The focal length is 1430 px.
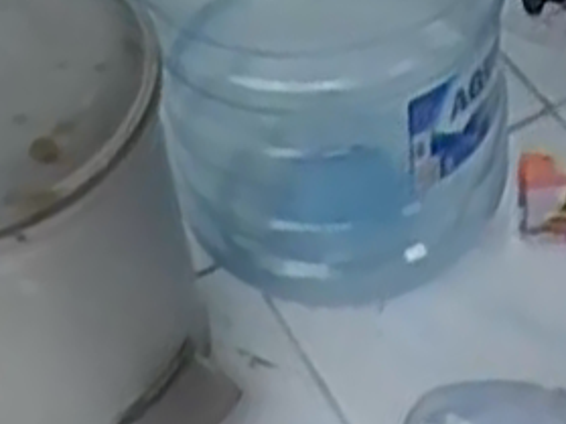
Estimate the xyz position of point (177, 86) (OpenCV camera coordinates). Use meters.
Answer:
(-0.070, -0.084, 0.952)

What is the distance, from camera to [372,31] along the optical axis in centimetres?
91.7

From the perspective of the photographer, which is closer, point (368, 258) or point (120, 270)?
point (120, 270)

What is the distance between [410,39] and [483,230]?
0.707 feet

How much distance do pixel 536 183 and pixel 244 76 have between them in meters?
0.36

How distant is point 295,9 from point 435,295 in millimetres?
293

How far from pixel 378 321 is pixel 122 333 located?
0.22 metres

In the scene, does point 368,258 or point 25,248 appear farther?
point 368,258

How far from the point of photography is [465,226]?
1089 millimetres

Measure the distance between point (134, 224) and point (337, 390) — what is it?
0.23 metres

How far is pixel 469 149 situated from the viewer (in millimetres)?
1049

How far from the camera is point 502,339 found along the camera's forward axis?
1065 mm

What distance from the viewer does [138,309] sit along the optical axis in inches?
37.74

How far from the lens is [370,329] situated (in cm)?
108.1

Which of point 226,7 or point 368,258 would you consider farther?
point 368,258

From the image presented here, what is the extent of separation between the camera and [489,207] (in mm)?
1096

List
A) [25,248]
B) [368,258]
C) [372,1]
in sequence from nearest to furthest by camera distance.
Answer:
[25,248] → [372,1] → [368,258]

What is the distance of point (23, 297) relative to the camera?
850 mm

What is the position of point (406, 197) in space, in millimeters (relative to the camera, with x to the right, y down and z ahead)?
(87, -10, 1008)

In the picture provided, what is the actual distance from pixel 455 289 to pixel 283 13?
11.76 inches

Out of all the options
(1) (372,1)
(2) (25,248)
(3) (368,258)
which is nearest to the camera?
(2) (25,248)

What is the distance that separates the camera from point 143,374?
3.256ft

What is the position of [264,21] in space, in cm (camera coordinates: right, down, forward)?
(-1.1, -11.7, 87.5)
